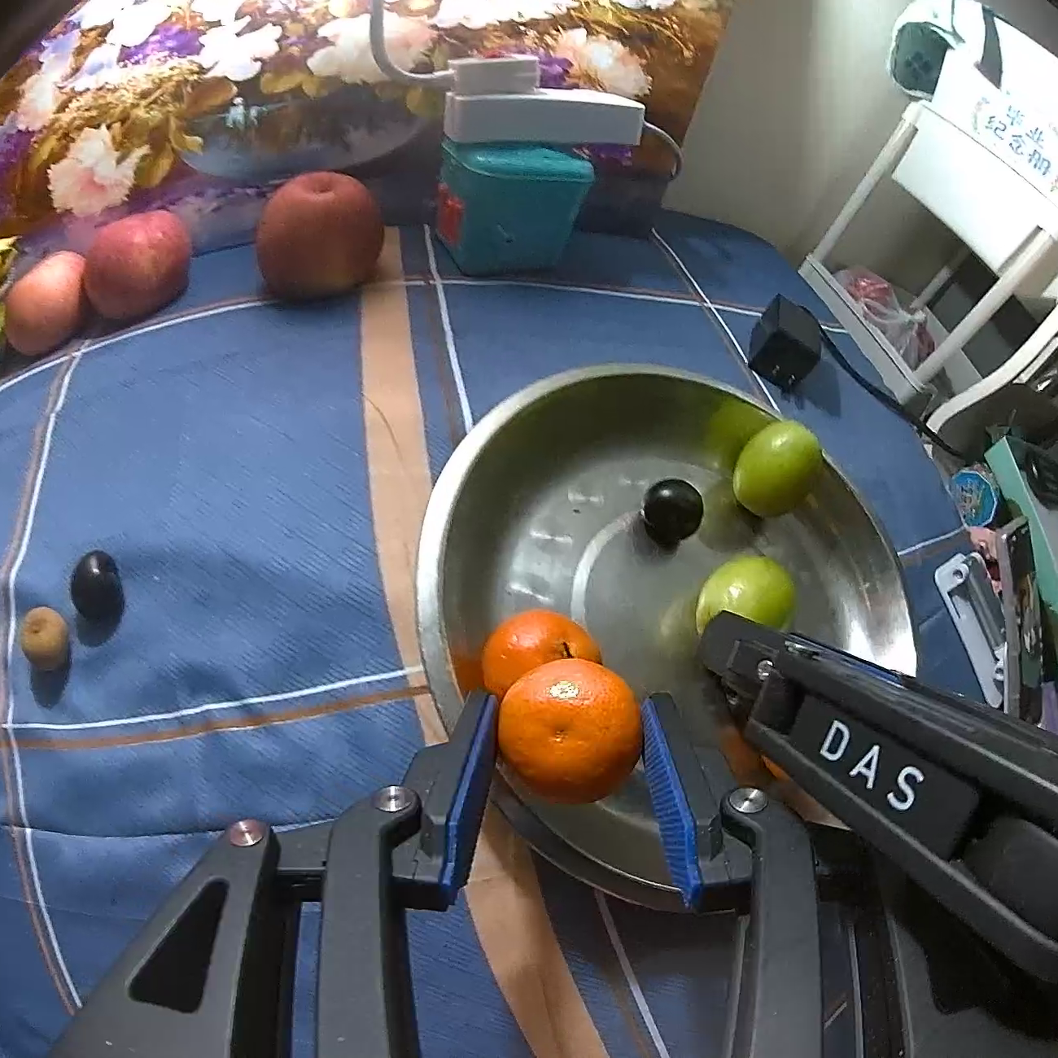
1. Sweeping upward from the bottom border of the picture, would the orange at (570, 718) be reached after the brown fruit at (321, 225)?
no
2. With a horizontal ruler's zero at the left edge of the photo, which has the smaller reading, the orange at (570, 718) or the brown fruit at (321, 225)?
the brown fruit
3. If I poke the right side of the orange at (570, 718), as seen in the image, does it move closer to the brown fruit at (321, 225)?
yes
